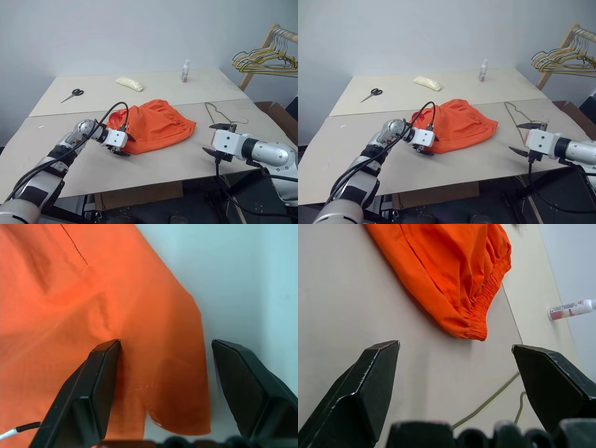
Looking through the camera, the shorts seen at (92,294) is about 10 cm away.
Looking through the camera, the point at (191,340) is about 9 cm away.
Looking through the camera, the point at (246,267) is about 10 cm away.
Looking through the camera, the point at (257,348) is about 10 cm away.
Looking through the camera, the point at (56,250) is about 11 cm away.
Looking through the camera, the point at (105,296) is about 10 cm away.
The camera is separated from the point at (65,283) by 11 cm.
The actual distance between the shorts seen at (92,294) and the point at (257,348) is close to 9 cm.
